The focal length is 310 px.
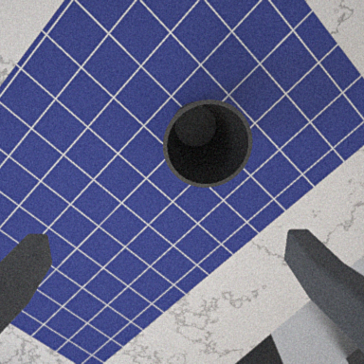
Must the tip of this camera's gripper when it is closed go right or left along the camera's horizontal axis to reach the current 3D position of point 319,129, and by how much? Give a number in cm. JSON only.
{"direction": "right", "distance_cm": 14.3}

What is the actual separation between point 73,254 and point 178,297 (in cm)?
13.6

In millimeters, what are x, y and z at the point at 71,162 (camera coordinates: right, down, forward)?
(-112, -20, 305)

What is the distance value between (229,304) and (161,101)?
0.258 meters

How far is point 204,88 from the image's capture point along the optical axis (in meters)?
0.289

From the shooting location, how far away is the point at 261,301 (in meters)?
0.384

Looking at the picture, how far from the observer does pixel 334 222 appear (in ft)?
1.151

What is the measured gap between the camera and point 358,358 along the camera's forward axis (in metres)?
1.301

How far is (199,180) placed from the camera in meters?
0.238

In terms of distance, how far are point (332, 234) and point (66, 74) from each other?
0.328 m

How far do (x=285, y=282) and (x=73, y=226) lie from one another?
25.8cm

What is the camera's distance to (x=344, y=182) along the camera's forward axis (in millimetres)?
334

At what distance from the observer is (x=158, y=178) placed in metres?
0.317

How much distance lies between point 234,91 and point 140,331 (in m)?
0.310

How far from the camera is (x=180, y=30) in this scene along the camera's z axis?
270mm

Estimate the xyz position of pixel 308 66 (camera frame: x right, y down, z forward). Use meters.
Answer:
(0.117, -0.107, 0.289)

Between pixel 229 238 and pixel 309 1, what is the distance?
240mm

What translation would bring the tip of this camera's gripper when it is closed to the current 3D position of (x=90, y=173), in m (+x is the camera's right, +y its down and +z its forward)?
(-0.088, -0.038, 0.173)

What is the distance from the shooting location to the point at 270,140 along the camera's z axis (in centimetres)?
31.1

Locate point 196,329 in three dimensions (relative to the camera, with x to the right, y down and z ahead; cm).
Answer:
(1.9, 18.9, 39.3)
